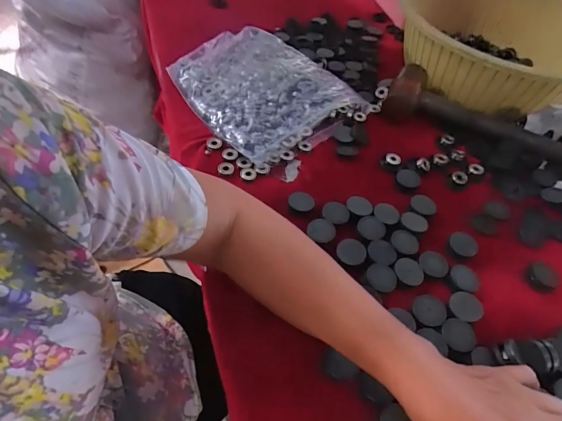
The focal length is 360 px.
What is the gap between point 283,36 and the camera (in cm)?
69.6

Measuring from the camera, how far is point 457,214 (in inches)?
18.16

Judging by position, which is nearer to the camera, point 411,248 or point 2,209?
point 2,209

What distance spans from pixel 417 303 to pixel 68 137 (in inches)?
13.51

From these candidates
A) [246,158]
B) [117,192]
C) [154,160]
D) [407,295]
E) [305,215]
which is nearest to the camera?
[117,192]

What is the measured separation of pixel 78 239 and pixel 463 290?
367 mm

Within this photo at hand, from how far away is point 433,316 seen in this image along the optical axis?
0.366 metres

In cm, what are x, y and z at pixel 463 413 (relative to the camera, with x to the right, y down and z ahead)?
(12.6, 13.9, 24.7)

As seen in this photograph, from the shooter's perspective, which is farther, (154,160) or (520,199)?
(520,199)

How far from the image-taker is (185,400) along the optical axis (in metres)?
0.450

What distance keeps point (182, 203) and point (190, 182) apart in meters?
0.022

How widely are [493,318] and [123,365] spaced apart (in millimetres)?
386

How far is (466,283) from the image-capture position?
0.394m

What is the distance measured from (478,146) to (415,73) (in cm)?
15.0

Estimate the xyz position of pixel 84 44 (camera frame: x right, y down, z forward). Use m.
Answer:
(-0.449, -0.380, 0.821)

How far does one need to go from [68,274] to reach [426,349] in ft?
0.843

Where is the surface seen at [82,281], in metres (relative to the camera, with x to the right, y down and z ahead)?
(-0.139, 0.050, 0.252)

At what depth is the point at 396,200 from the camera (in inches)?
18.43

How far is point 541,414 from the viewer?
0.264 meters

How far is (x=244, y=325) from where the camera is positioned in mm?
372

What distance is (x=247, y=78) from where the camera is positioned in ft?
1.840

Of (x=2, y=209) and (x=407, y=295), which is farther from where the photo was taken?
(x=407, y=295)

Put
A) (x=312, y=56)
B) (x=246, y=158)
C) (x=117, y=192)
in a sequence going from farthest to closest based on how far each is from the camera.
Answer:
(x=312, y=56) > (x=246, y=158) > (x=117, y=192)
